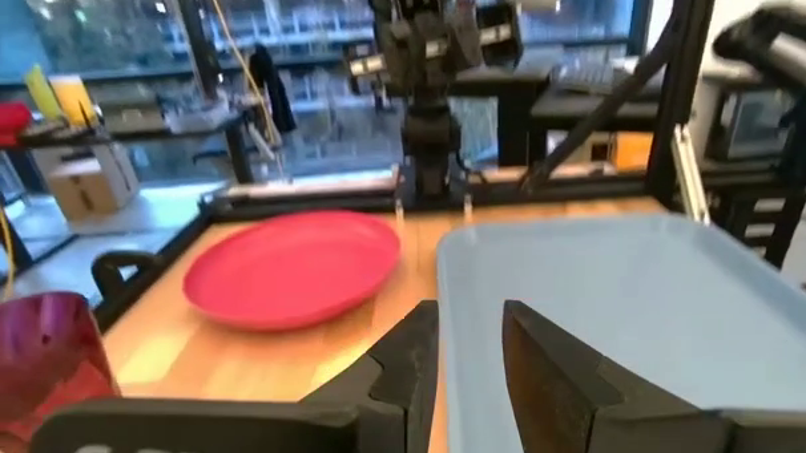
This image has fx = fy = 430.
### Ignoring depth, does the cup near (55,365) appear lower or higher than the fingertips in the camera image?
lower

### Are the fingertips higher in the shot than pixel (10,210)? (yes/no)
no

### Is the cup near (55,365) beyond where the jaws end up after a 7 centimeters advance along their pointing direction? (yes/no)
yes

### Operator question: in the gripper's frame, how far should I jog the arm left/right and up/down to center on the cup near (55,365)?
257 millimeters left, 116 millimeters down

